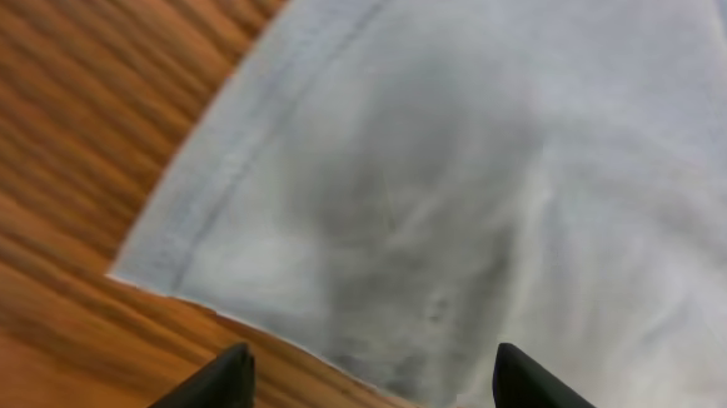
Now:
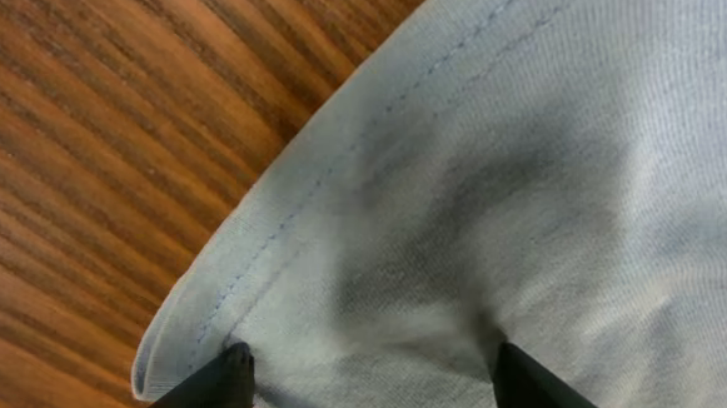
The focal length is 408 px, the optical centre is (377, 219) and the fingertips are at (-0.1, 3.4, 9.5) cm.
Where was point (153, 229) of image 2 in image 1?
[132, 150]
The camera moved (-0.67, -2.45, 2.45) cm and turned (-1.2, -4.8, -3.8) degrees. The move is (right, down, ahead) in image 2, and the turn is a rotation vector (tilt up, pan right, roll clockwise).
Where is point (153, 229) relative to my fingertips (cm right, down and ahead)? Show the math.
Same point in image 1: (132, 150)
Lens distortion: small
With the camera's turn undone = (132, 150) rotated by (1.2, 4.8, 3.8) degrees = (181, 130)
Shift in y = 130 − 229 = -99 px
Pixels from centre = 130 − 219 = -89 px
Depth = (focal length × move down − pixels from centre × move ahead) ÷ shift = (408 × (-2.45) − (-89) × 2.45) ÷ (-99) = (-999.6 − (-218.05)) ÷ (-99) = -781.55 ÷ (-99) = 7.9 cm
Right of the camera = (x − centre x) × depth ÷ focal length = (153 − 377) × 7.9 ÷ 408 = -4.3 cm
Down from the camera = (y − centre y) × depth ÷ focal length = (229 − 219) × 7.9 ÷ 408 = 0.2 cm
From the fingertips = (right, down, depth) − fingertips = (-4.3, 0.2, 7.9) − (-0.1, 3.4, 9.5) = (-4.2, -3.2, -1.6) cm
Between the fingers? no
